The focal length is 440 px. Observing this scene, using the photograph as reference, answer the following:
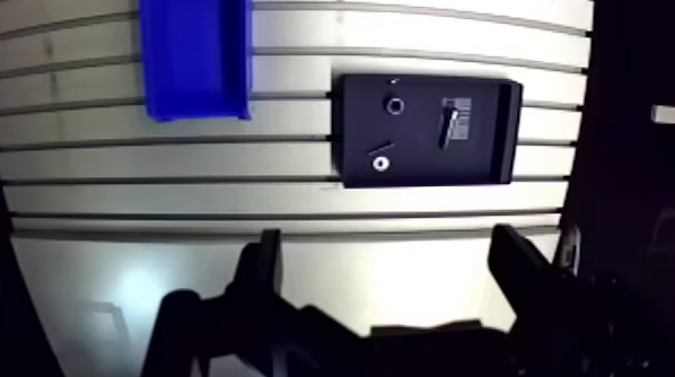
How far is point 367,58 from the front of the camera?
463 mm

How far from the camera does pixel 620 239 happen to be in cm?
177.5

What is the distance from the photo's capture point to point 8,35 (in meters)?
0.401

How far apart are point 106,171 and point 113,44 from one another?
0.515ft

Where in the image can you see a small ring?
[396,106]

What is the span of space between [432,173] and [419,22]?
180 mm

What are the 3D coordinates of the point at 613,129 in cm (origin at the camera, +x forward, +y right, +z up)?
(154.0, 116.3, 24.5)

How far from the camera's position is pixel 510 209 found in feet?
1.822

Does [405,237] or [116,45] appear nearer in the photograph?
[116,45]

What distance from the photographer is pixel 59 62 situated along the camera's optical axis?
1.392ft

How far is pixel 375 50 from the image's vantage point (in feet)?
1.518

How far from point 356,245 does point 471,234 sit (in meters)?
0.158

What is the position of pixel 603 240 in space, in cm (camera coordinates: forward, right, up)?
(175.8, 125.9, -24.6)

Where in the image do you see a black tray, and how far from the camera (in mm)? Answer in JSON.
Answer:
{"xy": [480, 160], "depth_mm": 516}

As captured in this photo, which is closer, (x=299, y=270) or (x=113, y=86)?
(x=113, y=86)

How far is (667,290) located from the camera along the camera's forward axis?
199.8 cm

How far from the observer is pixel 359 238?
21.42 inches

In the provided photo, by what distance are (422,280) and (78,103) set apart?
1.654 ft

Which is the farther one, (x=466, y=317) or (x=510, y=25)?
(x=466, y=317)
